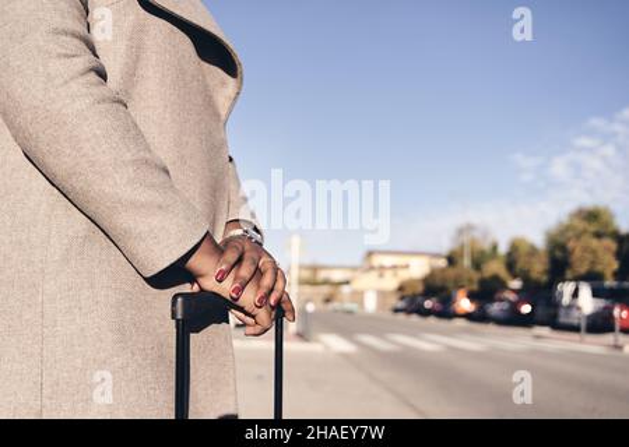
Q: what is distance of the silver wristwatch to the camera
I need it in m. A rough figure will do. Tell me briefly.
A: 1.5 m from the camera.
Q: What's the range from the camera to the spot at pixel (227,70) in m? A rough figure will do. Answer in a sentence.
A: The spot at pixel (227,70) sits about 1.5 m away.
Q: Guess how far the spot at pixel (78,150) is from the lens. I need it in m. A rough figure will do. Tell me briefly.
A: About 1.2 m.
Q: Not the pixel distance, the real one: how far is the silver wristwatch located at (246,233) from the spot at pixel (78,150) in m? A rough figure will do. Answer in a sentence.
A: I get 0.3 m.
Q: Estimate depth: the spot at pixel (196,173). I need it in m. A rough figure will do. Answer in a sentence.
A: I'd say 1.4 m.
